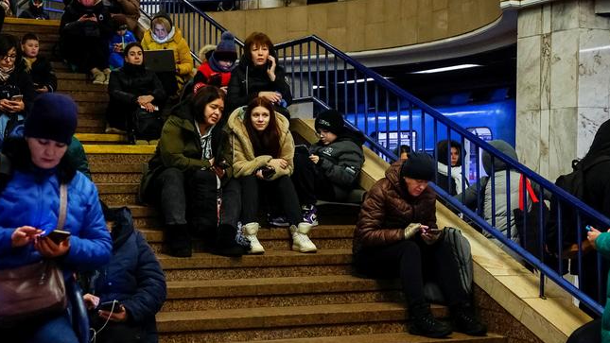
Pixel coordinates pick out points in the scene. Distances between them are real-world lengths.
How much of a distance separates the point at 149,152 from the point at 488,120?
7185mm

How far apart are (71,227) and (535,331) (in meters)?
3.11

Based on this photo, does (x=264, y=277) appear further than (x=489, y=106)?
No

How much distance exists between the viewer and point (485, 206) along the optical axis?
22.9ft

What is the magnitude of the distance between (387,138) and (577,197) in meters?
2.30

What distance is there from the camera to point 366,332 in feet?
19.2

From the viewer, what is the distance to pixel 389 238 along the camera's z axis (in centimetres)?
593

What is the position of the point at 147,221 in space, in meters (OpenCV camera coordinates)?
(-1.13, 0.36, 6.62)

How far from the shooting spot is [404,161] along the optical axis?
597 centimetres

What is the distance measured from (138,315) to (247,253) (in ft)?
5.89

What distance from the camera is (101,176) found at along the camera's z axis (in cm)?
724

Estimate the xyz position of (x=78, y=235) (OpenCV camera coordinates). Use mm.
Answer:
(-900, 255, 3664)

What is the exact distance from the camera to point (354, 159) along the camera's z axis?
7289mm

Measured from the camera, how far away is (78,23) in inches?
373

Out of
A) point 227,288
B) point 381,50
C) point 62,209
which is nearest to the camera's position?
point 62,209

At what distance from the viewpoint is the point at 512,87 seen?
1325 centimetres

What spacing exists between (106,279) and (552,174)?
5.39 m

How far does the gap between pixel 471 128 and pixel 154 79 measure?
252 inches

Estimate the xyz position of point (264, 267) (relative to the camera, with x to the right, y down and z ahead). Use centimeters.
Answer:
(-27, 65, 625)

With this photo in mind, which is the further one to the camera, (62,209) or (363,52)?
(363,52)

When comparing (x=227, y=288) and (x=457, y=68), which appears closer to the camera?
(x=227, y=288)

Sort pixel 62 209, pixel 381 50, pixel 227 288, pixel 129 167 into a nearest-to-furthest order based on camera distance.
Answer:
1. pixel 62 209
2. pixel 227 288
3. pixel 129 167
4. pixel 381 50

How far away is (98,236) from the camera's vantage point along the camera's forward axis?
3694 millimetres
